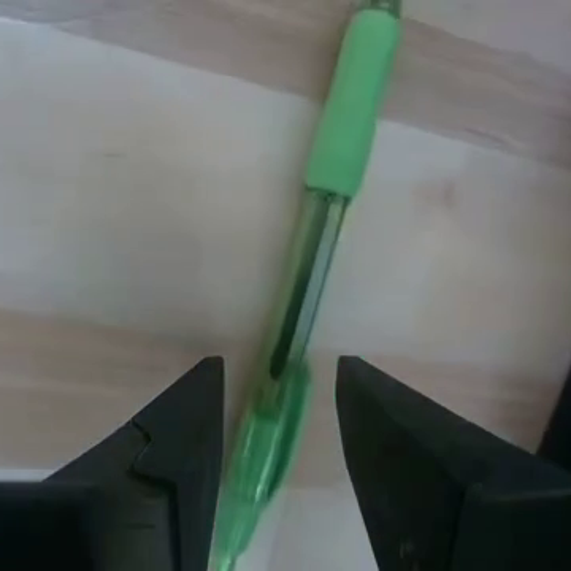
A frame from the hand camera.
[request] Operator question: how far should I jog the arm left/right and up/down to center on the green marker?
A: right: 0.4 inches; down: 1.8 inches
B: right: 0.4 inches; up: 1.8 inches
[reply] B
